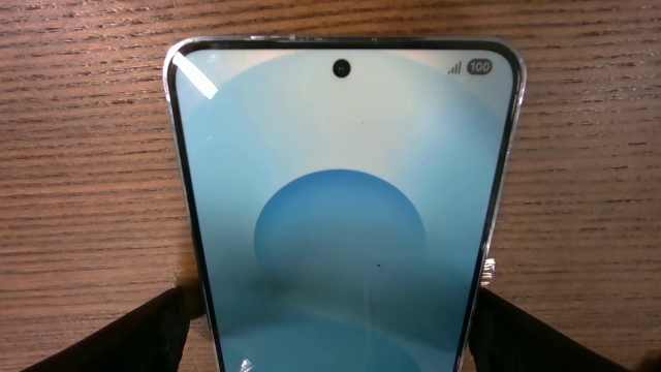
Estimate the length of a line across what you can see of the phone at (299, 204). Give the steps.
True size ≈ 7.2 cm
Endpoints: (188, 204), (496, 204)
Size in pixels = 496 − 188 = 308 px
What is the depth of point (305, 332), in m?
0.093
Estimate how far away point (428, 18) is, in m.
0.069
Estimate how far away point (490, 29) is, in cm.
7.0
